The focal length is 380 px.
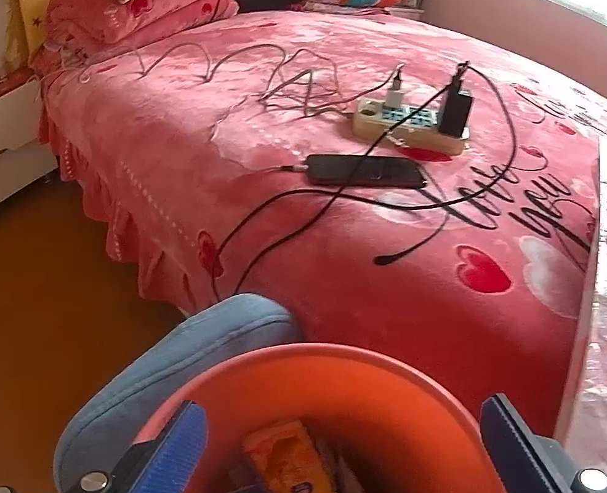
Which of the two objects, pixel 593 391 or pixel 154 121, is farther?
pixel 154 121

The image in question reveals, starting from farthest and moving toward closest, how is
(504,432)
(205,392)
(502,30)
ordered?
(502,30), (205,392), (504,432)

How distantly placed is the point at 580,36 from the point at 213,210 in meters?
2.724

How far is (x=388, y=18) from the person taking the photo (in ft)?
5.457

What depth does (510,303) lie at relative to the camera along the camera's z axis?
0.271 m

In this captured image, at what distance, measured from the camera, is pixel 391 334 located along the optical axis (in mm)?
296

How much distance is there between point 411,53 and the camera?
0.959 metres

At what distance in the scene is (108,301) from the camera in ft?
2.959

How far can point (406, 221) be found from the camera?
0.355 metres

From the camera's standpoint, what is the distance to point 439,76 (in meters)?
0.803

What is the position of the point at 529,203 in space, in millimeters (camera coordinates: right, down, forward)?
(279, -63, 411)

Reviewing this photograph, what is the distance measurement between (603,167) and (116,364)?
97.2 centimetres

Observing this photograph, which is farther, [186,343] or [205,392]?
[186,343]

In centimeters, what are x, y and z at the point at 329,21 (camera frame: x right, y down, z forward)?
(8.0, -92.1, 133.5)

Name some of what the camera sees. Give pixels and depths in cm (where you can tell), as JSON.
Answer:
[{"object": "blue cushioned stool", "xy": [176, 366], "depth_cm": 24.5}, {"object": "salmon-pink bin", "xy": [410, 391], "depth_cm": 21.0}, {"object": "wooden floor", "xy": [16, 298]}, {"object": "phone", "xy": [367, 172], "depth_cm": 43.1}, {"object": "pink cover", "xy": [287, 144], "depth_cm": 48.1}, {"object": "power strip", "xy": [413, 125], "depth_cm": 51.3}]

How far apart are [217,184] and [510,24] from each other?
272.8 centimetres

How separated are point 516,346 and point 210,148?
42.1 centimetres

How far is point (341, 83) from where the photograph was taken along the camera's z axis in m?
0.707
